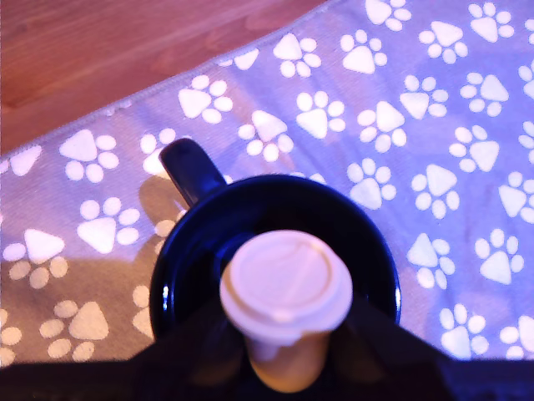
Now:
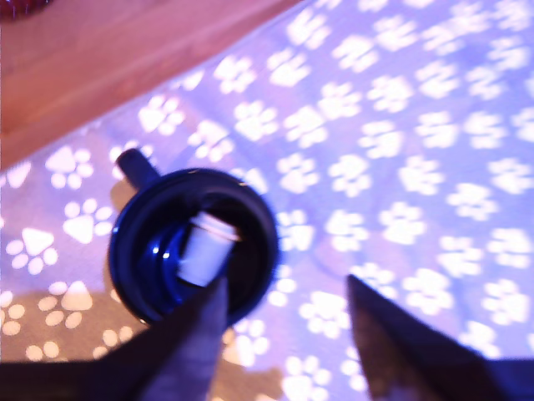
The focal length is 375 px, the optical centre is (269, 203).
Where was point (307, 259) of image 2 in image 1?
hidden
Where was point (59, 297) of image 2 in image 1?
[67, 321]
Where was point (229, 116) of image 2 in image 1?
[289, 106]
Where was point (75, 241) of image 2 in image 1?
[91, 249]
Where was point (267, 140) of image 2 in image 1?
[335, 139]
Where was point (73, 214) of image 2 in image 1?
[90, 215]
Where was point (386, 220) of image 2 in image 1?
[482, 251]
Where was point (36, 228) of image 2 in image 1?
[43, 229]
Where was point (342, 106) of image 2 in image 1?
[429, 104]
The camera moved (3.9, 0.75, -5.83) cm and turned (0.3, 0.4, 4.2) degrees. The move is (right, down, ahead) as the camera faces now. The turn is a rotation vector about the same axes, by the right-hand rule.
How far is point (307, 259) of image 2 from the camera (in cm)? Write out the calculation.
Match in image 1: hidden, so can't triangulate
Estimated depth ~ 27.7 cm
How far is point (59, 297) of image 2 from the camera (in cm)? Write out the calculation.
Match in image 1: (67, 321)
Lens distortion: small
With the camera's turn undone = (67, 321) rotated by (-0.3, -0.4, -4.2) degrees = (73, 338)
Disparity in y = 338 - 297 = 41 px
Pixels from centre = 338 - 203 = 135 px
Depth = (focal length * move down - pixels from centre * move ahead) / disparity = (375 * 0.75 - 135 * (-5.83)) / 41 = (281.25 - (-787.05)) / 41 = 1068.3 / 41 = 26.1 cm
